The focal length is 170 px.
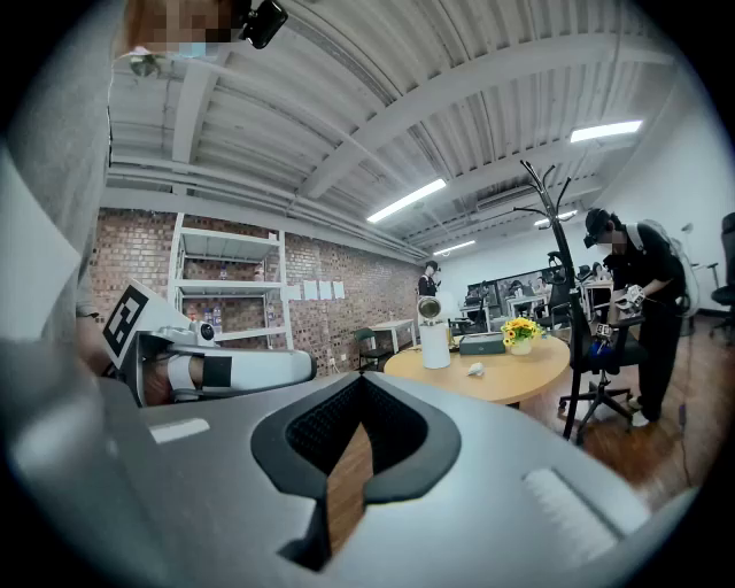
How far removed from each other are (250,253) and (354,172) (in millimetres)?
1764

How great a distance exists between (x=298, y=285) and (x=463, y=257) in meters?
4.908

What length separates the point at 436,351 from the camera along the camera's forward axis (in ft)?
2.554

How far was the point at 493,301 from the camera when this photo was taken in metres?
4.881

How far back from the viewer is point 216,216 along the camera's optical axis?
166.8cm

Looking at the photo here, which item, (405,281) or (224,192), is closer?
(224,192)

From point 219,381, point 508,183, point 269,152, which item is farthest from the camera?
point 508,183

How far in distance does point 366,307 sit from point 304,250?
1.619 m

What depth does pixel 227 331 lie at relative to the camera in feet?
5.268

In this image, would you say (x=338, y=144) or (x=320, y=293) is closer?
(x=338, y=144)

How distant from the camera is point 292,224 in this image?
8.165ft

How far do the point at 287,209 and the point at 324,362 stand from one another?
224.0cm

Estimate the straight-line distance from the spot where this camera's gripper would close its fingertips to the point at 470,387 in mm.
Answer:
640

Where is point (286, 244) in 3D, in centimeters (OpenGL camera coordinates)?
(-114.6, 64.1, -236.1)

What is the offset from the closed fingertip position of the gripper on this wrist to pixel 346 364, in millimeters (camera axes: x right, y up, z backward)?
(-311, -1222, -2633)

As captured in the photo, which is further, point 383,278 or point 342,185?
point 383,278

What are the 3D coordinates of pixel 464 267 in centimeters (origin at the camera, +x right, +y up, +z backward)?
(310.0, 66.0, -498.3)

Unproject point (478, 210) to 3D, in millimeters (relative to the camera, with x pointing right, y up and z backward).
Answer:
(2270, 1556, -2965)

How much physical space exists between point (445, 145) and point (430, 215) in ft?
6.409

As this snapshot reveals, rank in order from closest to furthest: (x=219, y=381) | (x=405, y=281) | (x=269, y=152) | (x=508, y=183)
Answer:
(x=219, y=381)
(x=269, y=152)
(x=508, y=183)
(x=405, y=281)

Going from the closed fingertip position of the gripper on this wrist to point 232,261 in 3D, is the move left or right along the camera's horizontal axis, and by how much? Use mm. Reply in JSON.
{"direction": "left", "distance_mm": 1543}

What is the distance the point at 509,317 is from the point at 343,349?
4645 mm

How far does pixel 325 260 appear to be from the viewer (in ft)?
9.468

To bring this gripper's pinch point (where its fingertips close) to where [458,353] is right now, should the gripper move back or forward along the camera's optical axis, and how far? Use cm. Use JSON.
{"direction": "forward", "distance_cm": 81.2}

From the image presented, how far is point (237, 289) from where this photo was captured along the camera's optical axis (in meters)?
1.494

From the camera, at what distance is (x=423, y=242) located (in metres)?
4.574

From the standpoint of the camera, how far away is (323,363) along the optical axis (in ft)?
7.968
